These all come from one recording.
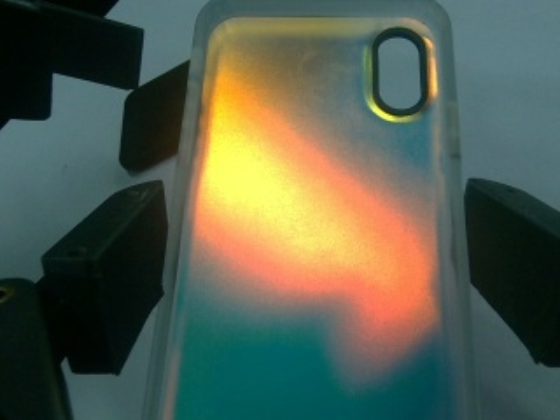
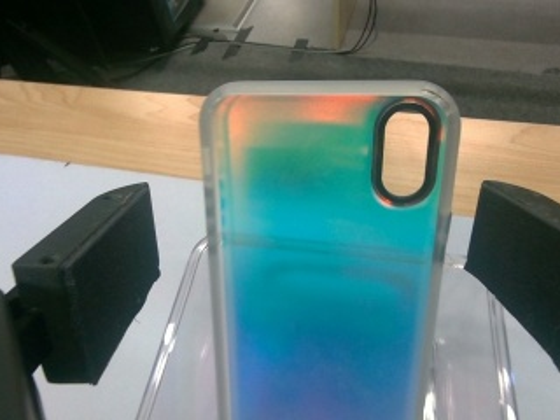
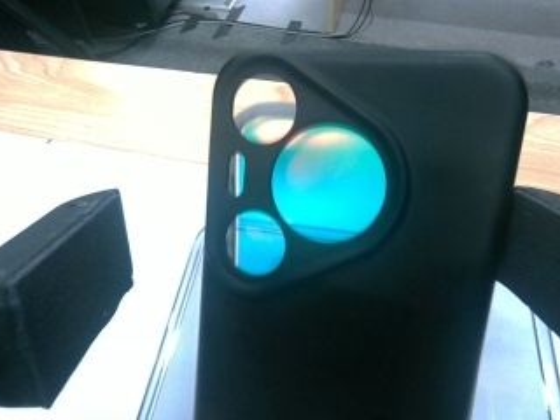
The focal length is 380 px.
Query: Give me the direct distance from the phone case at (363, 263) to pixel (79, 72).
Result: about 0.321 meters
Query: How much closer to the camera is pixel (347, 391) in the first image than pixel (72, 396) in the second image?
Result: 0.109 meters
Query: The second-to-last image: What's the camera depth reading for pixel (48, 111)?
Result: about 0.346 meters
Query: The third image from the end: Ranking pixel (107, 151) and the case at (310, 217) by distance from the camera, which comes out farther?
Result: pixel (107, 151)
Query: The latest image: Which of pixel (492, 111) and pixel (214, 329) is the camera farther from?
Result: pixel (214, 329)
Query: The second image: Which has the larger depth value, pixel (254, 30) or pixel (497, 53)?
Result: pixel (254, 30)
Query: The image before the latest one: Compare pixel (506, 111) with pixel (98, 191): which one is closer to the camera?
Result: pixel (98, 191)
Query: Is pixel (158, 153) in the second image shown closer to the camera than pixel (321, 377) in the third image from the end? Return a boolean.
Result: false
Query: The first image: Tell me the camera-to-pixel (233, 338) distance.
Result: about 0.078 meters
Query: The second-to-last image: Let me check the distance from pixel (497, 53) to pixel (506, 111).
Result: about 0.309 meters
